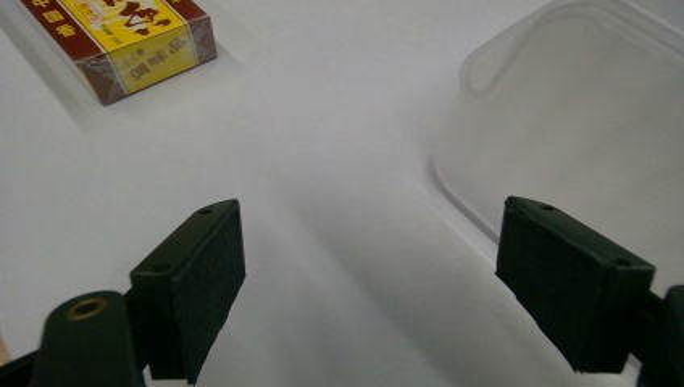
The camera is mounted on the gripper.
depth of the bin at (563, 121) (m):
0.09
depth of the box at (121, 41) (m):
0.15
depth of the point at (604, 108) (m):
0.08
